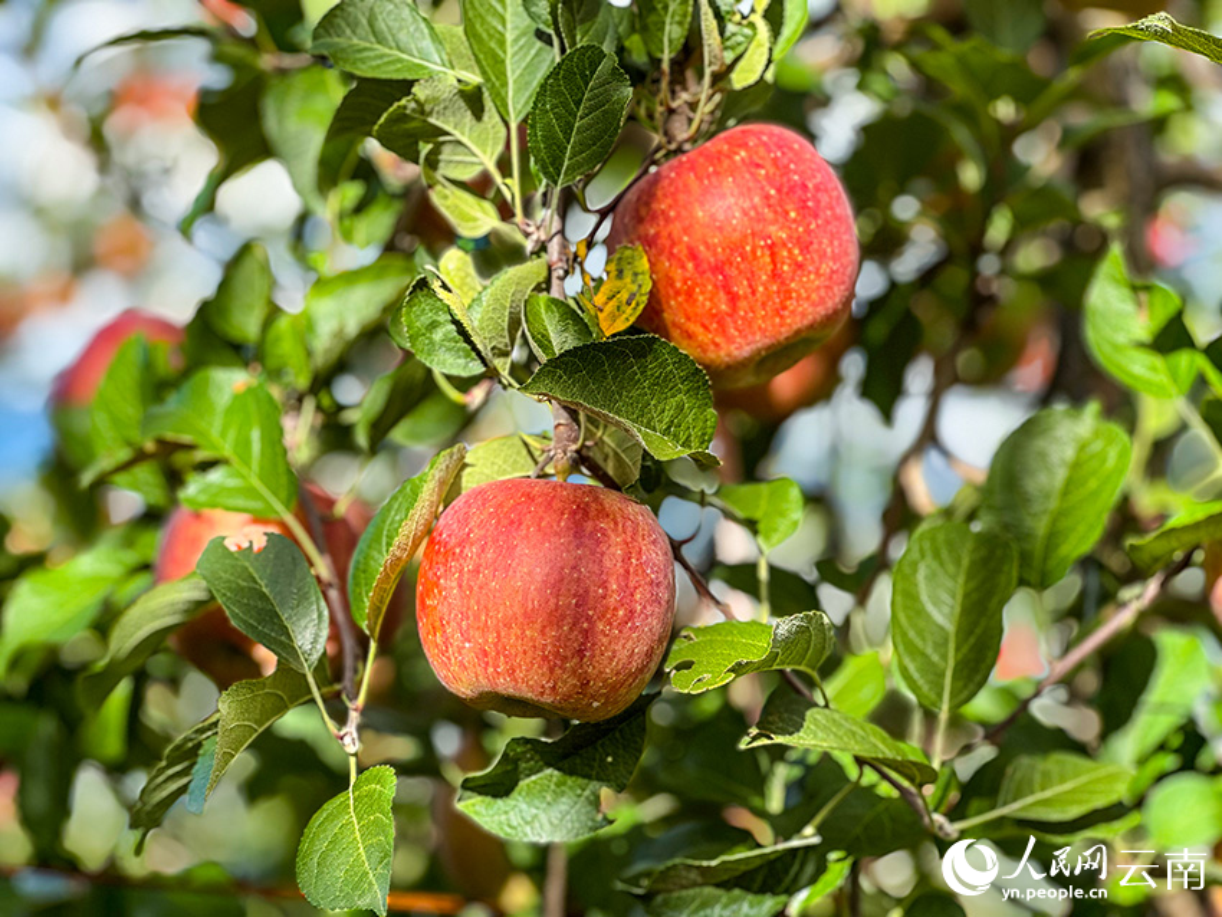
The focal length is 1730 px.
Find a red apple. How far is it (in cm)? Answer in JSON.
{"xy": [745, 250], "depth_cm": 53.0}
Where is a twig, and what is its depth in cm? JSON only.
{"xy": [1091, 646], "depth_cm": 61.7}
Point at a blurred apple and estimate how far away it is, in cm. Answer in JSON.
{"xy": [240, 533], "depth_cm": 64.1}
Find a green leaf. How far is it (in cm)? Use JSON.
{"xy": [951, 610], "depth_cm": 57.6}
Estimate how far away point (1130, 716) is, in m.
0.718
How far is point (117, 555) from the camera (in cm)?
72.4
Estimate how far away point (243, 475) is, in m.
0.619
